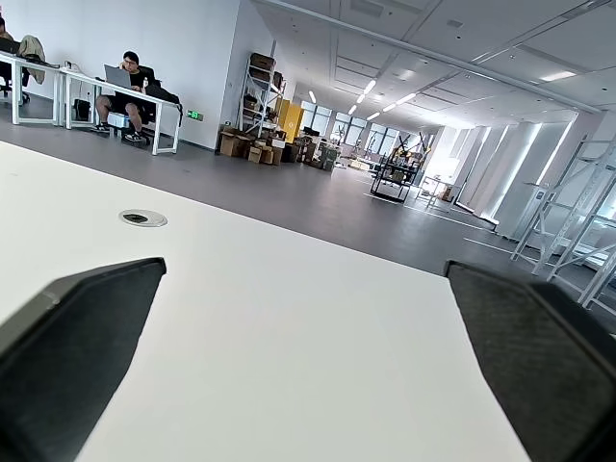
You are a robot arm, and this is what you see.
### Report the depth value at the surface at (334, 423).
19.6 centimeters.

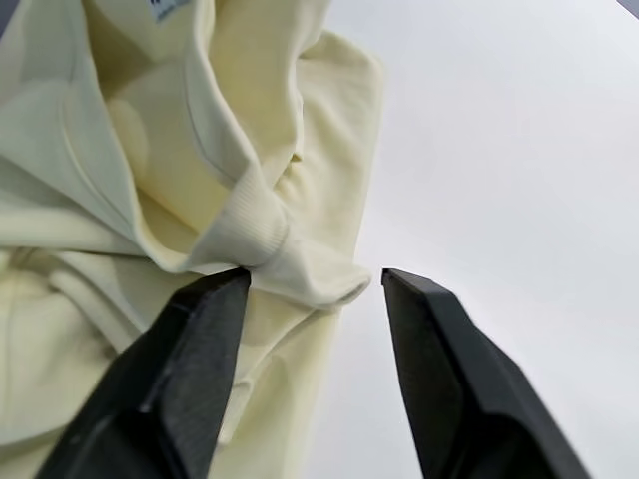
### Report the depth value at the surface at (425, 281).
8.3 centimeters.

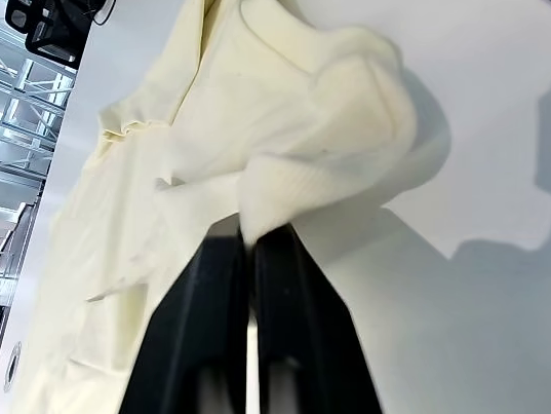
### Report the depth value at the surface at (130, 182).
29.3 centimeters.

